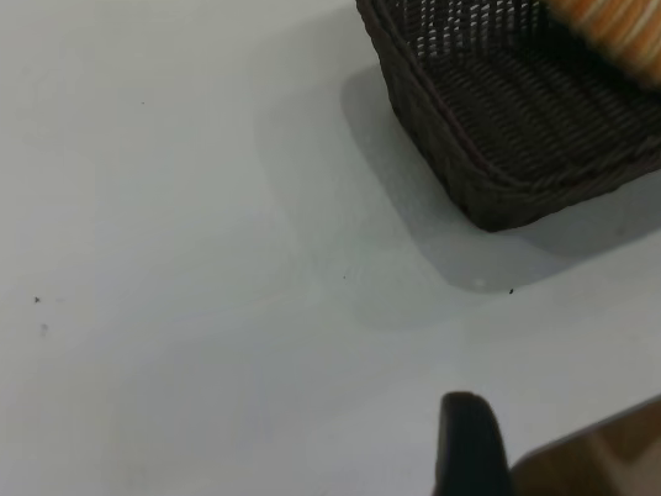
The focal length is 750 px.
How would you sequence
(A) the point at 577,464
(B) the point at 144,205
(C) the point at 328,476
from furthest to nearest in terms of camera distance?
(A) the point at 577,464 → (B) the point at 144,205 → (C) the point at 328,476

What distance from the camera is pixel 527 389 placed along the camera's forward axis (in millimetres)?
438

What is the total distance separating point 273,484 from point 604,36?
34.3 centimetres

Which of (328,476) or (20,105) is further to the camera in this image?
(20,105)

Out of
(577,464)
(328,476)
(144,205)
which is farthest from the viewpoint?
(577,464)

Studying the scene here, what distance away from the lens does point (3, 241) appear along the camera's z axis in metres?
0.496

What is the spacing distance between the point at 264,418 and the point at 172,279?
11.0 cm

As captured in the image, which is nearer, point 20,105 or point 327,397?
point 327,397

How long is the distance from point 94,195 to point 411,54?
22.9cm

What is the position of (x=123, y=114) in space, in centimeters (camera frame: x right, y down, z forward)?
(-14.6, -9.5, 54.4)

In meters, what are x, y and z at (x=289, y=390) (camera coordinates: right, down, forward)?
(-0.024, 0.084, 0.441)

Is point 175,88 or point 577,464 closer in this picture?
point 175,88

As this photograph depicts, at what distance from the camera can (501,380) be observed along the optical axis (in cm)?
44.1

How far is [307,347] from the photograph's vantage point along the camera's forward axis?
45.4 cm

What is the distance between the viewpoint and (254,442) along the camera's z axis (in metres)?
0.427

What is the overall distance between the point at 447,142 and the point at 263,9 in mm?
246

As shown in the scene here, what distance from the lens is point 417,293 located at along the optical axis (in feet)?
1.540

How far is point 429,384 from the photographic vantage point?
1.445 ft

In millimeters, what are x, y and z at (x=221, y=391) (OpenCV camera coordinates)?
(-64, 85, 442)

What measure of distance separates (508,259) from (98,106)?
1.005 ft

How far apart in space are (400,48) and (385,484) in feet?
0.815

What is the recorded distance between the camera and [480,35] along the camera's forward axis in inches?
21.45

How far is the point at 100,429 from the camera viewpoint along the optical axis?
433 mm
